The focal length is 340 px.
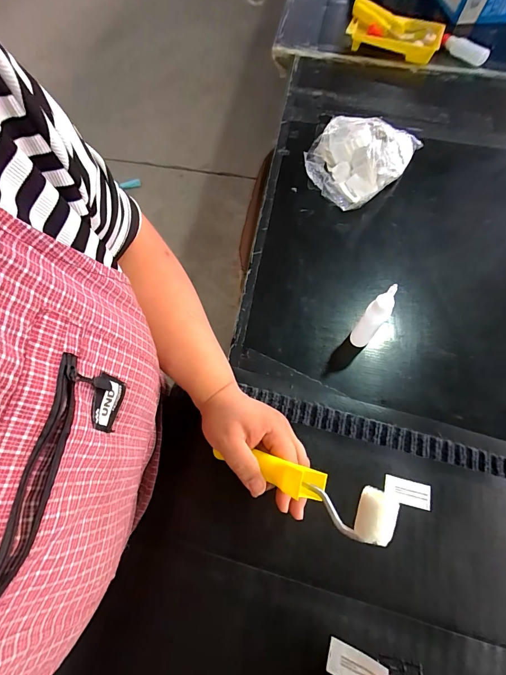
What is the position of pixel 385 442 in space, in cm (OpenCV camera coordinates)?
(15.9, 12.5, 39.9)

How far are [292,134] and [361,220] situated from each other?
228 millimetres

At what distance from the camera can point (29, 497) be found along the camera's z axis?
0.608 ft

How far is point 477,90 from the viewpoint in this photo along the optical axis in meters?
0.712

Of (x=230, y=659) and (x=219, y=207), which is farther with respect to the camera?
(x=219, y=207)

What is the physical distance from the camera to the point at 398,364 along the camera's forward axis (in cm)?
45.7

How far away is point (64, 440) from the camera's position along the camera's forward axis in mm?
192

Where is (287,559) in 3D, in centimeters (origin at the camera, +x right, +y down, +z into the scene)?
(3.6, 22.8, 33.8)

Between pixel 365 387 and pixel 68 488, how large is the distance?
14.06 inches

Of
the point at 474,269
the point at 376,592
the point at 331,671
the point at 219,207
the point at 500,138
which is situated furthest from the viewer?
the point at 219,207

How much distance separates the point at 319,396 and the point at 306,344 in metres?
0.076

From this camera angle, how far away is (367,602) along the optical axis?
323 mm

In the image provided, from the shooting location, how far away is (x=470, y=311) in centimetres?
48.9

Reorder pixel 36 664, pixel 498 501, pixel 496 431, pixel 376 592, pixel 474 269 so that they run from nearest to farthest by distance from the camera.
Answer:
pixel 36 664 → pixel 376 592 → pixel 498 501 → pixel 496 431 → pixel 474 269

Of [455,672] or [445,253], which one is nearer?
[455,672]

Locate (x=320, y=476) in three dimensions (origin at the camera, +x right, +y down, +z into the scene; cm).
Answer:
(6.0, 12.3, 29.4)

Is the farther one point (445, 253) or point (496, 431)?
point (445, 253)

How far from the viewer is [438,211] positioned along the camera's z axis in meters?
0.569

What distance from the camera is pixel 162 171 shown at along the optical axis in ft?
5.782

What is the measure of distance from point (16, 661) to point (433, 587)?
0.354 m

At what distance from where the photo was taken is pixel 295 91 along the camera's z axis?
69.9 cm

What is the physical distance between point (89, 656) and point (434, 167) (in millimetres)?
822

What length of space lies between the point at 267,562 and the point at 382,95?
85.4 cm
